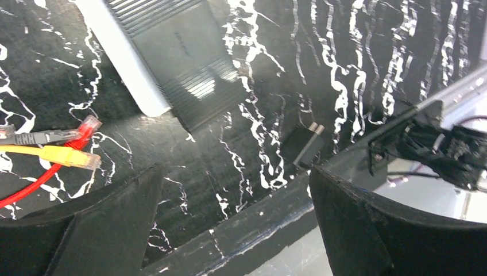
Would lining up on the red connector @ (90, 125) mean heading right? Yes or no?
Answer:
No.
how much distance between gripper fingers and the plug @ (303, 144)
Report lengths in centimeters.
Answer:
I estimate 22.4 centimeters.
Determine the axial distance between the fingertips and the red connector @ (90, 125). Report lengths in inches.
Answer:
Around 2.6 inches to go.
